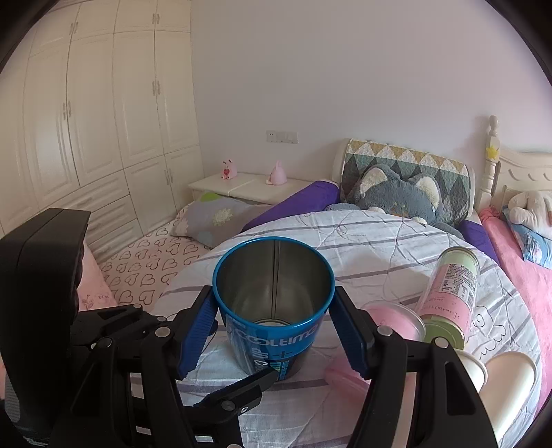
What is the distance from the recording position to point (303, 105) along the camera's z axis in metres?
1.15

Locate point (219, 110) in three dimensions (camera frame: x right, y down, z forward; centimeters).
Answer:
(-44.7, -106.3, 153.8)

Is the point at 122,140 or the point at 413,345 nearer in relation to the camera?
the point at 413,345

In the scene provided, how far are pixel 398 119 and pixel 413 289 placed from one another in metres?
1.06

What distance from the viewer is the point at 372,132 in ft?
3.22

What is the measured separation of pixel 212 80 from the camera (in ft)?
4.65

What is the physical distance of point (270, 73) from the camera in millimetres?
1141

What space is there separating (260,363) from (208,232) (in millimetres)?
1057

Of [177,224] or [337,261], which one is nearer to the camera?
[337,261]

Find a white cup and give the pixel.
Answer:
(507, 389)

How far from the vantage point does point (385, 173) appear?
0.81 meters

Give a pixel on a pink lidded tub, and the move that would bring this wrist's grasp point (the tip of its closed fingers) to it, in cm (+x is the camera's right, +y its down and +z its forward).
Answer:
(396, 320), offset (9.3, 2.7, 0.2)

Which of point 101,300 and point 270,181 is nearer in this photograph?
point 101,300

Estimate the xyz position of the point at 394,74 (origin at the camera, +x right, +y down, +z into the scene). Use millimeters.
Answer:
(645, -852, 732)

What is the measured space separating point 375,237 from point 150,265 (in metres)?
1.08

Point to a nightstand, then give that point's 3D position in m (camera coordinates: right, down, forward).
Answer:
(248, 186), at (-0.155, -0.334, 1.388)

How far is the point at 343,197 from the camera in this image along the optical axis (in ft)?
3.32

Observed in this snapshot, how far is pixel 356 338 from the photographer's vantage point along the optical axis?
0.07 meters

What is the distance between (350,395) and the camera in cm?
12.3

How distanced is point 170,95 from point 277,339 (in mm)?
2086
